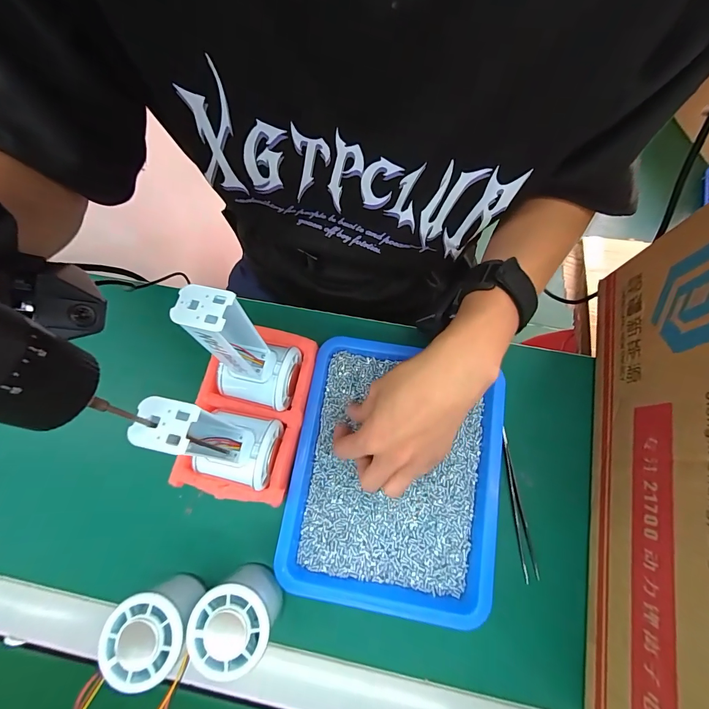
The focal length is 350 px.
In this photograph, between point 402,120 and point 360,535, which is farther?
point 360,535

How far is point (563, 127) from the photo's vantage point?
0.223 m

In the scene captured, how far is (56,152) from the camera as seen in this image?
8.77 inches

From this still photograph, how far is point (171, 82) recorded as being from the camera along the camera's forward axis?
0.707 feet

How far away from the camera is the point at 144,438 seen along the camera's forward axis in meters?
0.177

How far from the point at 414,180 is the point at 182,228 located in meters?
0.580

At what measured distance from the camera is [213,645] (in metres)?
0.242

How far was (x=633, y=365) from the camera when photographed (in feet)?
0.950

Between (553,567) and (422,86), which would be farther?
(553,567)

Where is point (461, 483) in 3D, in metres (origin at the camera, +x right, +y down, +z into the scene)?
(0.094, 0.114, 0.307)

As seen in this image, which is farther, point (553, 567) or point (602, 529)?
point (553, 567)

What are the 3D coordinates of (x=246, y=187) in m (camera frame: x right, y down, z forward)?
(-0.095, -0.147, 0.308)

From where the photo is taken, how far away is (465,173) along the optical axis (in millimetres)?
274

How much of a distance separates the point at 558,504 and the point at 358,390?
0.728 feet

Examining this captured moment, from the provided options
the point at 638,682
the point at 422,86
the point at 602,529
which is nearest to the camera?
the point at 422,86

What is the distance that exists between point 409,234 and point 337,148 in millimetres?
104

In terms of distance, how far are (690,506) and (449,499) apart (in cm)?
15.7

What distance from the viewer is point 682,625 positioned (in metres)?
0.206

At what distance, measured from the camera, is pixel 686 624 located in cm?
20.4

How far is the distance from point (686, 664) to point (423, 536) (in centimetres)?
16.6

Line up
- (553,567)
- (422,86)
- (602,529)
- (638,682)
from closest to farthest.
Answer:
(422,86) < (638,682) < (602,529) < (553,567)

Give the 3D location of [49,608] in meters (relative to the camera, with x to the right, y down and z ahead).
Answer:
(-0.312, 0.260, 0.359)
